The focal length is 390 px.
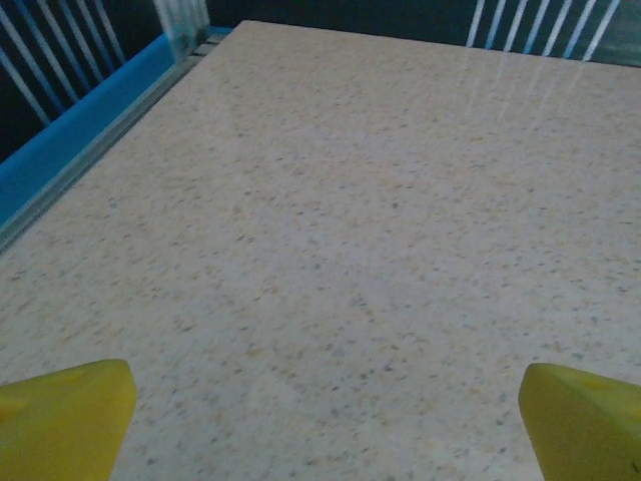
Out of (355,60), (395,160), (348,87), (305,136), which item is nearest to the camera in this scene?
(395,160)

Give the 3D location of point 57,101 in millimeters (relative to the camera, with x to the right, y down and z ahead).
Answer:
(-235, -124, 345)

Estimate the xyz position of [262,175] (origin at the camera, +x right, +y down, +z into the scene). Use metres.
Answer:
(-0.041, -0.046, 0.279)

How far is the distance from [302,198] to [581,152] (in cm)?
21.3

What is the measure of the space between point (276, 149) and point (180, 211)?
0.087 metres

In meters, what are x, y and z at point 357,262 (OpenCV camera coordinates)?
(0.021, 0.013, 0.229)

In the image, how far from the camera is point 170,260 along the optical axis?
0.233 m

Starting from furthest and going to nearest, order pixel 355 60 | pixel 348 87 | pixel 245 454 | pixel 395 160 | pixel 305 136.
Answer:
1. pixel 355 60
2. pixel 348 87
3. pixel 305 136
4. pixel 395 160
5. pixel 245 454

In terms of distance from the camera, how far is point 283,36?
42.3cm

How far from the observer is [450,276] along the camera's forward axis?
0.222 meters

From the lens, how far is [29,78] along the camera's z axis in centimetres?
31.7

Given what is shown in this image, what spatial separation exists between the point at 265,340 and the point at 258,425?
41mm

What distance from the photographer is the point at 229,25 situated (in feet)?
1.534

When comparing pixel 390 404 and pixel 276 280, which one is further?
pixel 276 280

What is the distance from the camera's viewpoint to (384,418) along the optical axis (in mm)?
175

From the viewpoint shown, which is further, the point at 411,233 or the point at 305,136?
the point at 305,136

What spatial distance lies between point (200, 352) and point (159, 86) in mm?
317

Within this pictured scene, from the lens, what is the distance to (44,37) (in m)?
0.321

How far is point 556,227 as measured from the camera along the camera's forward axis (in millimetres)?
243

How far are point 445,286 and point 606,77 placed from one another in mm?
297

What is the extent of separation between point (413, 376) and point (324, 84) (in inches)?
10.73

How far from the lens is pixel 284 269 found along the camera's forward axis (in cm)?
22.7
